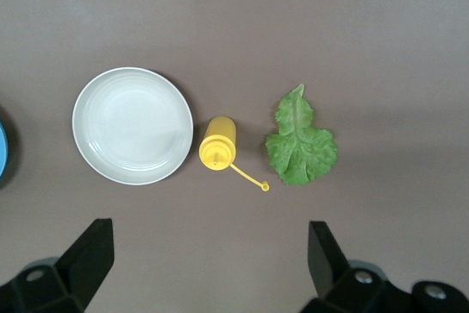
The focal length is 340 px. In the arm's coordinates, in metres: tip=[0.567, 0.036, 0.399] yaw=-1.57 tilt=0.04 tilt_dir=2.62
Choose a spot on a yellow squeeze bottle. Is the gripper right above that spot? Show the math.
Yellow squeeze bottle: pixel (217, 148)
Spot straight below the gripper: (231, 107)
Offset right in the image ≈ -0.015 m
Offset up in the image ≈ -0.031 m
Image right, in the arm's axes = (cos(yaw), sin(yaw)) = (cos(-1.57), sin(-1.57)) = (0.001, -1.000)
Image up, in the arm's axes = (-sin(yaw), cos(yaw)) = (1.000, 0.001)
Move = offset right × image right + offset up × image up = -0.015 × (0.001, -1.000) + (-0.031) × (1.000, 0.001) = (-0.031, 0.015) m
Target = tip + move = (0.567, 0.036) + (-0.031, 0.015) = (0.536, 0.051) m
Length of the move = √((-0.031)² + 0.015²) = 0.034 m
Lined up (within 0.02 m)? 0.034 ≥ 0.02, so no
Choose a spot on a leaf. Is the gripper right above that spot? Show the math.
Leaf: pixel (301, 149)
Spot straight below the gripper: (231, 107)
Offset right in the image ≈ 0.117 m
Offset up in the image ≈ -0.072 m
Image right, in the arm's axes = (cos(yaw), sin(yaw)) = (cos(-1.57), sin(-1.57)) = (0.001, -1.000)
Image up, in the arm's axes = (-sin(yaw), cos(yaw)) = (1.000, 0.001)
Move = offset right × image right + offset up × image up = 0.117 × (0.001, -1.000) + (-0.072) × (1.000, 0.001) = (-0.072, -0.117) m
Target = tip + move = (0.567, 0.036) + (-0.072, -0.117) = (0.495, -0.081) m
Length of the move = √((-0.072)² + (-0.117)²) = 0.137 m
Lined up (within 0.02 m)? 0.137 ≥ 0.02, so no
